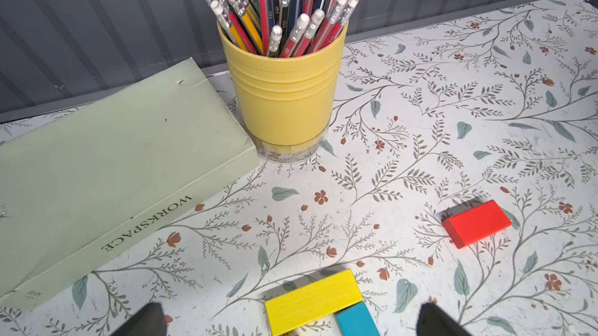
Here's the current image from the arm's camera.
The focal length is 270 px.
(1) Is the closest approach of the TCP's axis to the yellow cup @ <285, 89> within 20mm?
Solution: No
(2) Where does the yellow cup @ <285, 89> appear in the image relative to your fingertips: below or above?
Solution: Above
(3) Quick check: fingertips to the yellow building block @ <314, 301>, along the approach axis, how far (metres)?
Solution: 0.108m
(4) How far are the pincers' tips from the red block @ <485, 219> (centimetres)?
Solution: 28.5cm
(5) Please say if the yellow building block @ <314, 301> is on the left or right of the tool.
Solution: Right
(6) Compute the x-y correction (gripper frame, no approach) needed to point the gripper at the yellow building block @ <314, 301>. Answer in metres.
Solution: 0.024m to the right, 0.135m down
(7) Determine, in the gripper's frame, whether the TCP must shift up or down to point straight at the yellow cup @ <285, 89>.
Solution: Up
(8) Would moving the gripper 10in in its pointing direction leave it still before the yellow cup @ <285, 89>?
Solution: No
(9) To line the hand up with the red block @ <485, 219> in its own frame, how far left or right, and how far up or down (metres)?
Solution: 0.210m to the right, 0.093m down
